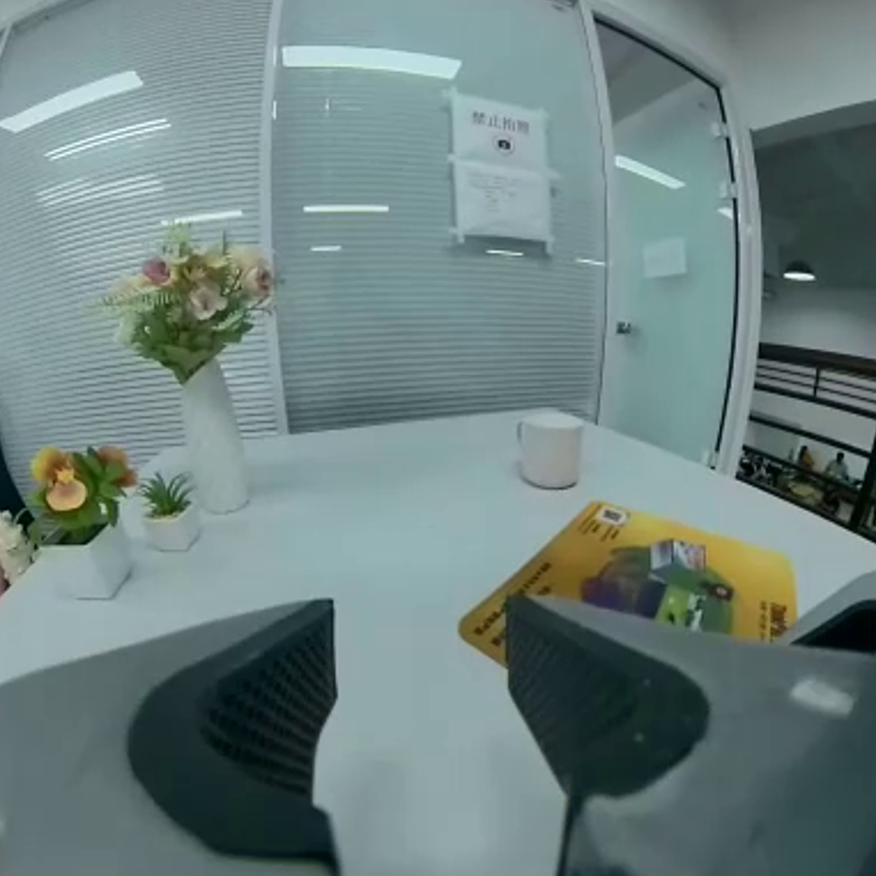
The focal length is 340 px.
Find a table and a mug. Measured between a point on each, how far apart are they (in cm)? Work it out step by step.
Table: pixel (366, 504), depth ≈ 44.6 cm
Mug: pixel (548, 449), depth ≈ 44.9 cm
Offset in the image plane ≈ 25.3 cm
Depth offset = 44.9 - 44.6 = 0.3 cm
Total distance = √(offset in the image plane² + depth offset²) = √(25.3² + 0.3²) = 25.3 cm
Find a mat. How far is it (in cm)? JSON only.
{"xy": [642, 578], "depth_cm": 27.2}
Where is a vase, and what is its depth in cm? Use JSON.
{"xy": [212, 440], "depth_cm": 39.4}
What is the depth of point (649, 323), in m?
1.83
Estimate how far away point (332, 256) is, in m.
0.85
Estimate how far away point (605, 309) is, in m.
1.08
